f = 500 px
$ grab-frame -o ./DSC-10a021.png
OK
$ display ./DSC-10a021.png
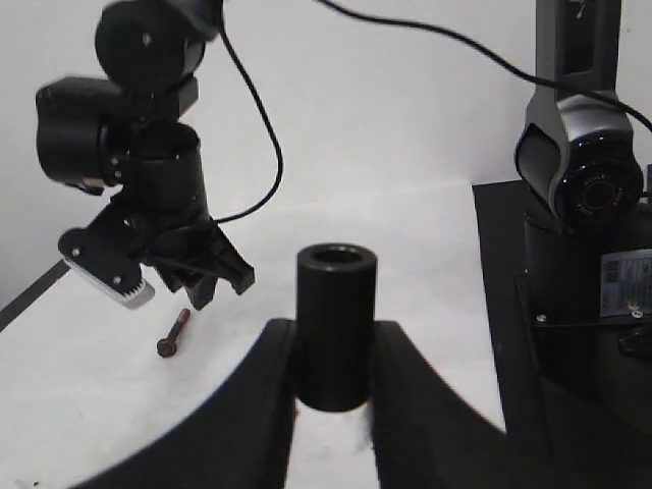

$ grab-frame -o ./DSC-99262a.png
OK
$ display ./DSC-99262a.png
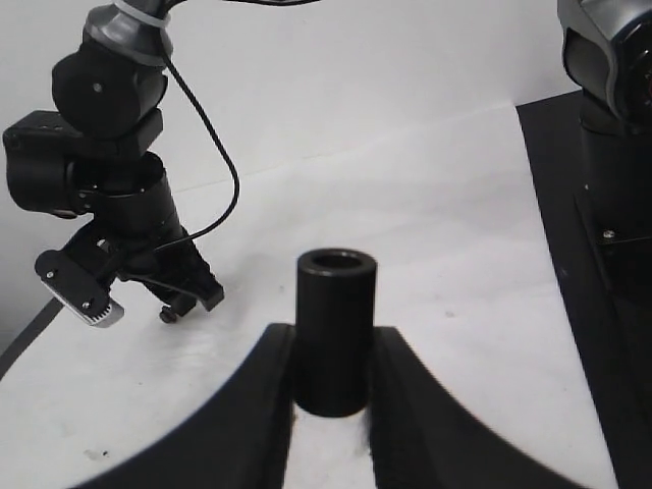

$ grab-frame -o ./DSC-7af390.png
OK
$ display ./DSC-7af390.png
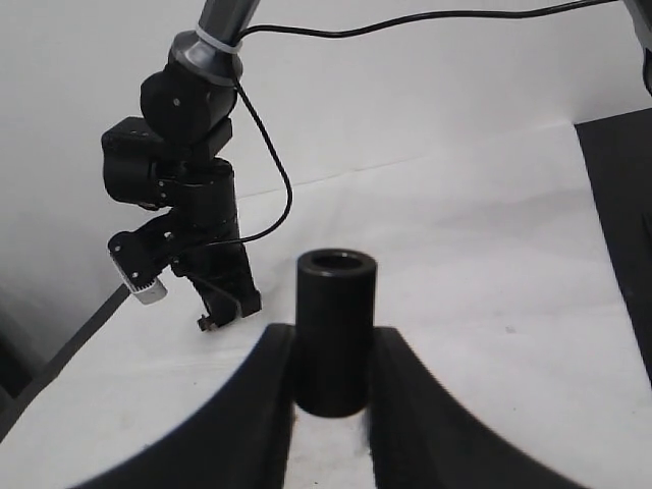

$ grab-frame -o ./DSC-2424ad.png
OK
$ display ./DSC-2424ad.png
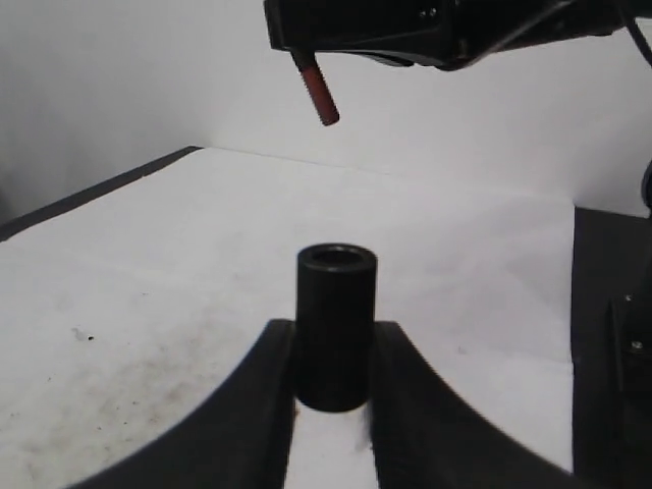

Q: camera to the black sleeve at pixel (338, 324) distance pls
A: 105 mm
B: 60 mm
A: A
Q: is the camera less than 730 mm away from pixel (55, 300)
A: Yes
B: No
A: A
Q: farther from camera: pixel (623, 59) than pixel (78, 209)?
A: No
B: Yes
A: A
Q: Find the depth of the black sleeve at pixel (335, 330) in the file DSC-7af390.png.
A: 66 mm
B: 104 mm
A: B
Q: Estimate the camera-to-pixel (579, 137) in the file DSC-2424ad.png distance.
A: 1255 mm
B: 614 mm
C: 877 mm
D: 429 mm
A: B
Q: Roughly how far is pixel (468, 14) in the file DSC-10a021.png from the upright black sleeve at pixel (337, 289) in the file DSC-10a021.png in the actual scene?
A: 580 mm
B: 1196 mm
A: A
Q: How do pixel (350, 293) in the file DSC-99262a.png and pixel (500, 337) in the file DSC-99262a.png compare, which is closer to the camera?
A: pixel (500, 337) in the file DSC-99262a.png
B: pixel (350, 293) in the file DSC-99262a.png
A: B
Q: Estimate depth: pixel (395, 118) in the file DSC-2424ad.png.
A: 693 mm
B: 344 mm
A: A
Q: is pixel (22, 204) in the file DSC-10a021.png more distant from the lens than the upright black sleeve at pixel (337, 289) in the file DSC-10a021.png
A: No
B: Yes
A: B
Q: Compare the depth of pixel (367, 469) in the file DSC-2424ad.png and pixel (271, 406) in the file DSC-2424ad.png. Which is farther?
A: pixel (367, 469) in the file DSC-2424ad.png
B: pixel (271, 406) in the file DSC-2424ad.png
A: A
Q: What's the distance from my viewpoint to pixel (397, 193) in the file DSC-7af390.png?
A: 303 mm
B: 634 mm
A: B
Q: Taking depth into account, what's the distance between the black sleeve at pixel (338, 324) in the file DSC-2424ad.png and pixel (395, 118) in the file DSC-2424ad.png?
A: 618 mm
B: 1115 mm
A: A
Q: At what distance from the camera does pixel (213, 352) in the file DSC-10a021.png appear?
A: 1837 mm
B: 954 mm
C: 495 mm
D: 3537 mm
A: C
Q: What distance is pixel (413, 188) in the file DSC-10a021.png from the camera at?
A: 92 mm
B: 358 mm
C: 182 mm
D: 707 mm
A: D
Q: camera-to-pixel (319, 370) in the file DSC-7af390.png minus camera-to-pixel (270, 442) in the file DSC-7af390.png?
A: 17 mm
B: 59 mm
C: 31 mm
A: C
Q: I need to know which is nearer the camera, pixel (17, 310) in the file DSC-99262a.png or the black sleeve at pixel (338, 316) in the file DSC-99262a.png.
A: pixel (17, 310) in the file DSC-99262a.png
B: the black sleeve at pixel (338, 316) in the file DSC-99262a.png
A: B
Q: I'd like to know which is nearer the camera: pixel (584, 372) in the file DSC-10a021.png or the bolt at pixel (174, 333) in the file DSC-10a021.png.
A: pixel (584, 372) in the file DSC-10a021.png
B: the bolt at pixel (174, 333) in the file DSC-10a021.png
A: A
